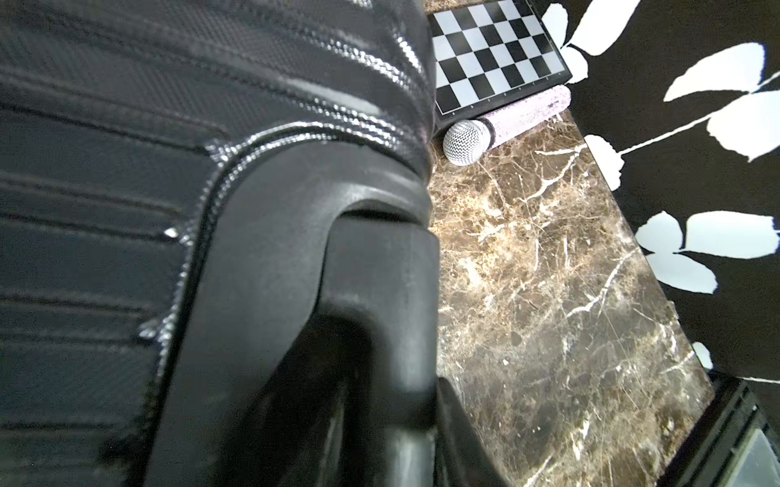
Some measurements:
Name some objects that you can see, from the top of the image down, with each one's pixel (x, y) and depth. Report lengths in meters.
checkered chessboard: [484, 52], 0.373 m
pink microphone: [465, 141], 0.322 m

